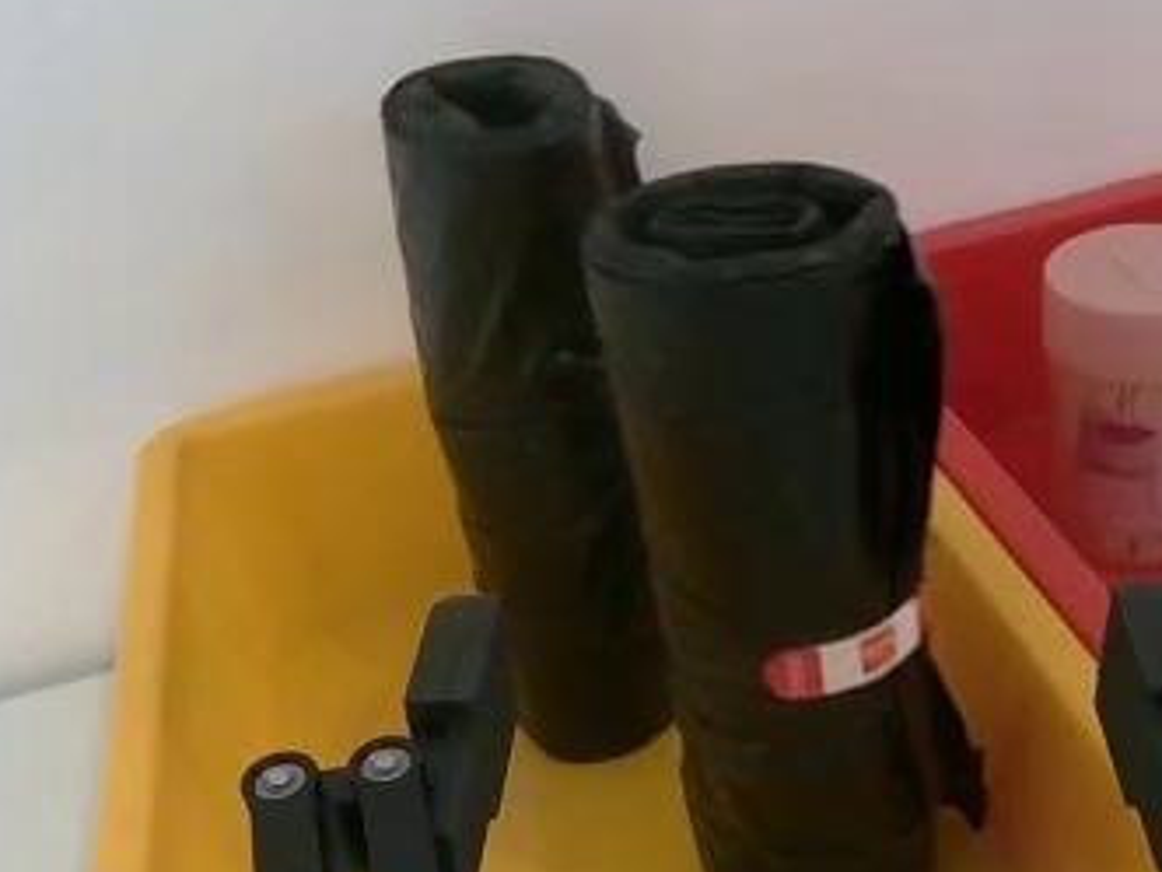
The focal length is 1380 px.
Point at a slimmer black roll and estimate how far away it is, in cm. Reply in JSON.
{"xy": [509, 148], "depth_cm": 25.0}
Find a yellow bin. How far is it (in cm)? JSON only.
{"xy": [299, 548], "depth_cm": 37.7}
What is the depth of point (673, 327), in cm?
19.4
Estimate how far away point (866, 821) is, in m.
0.252
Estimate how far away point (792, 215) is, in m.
0.205
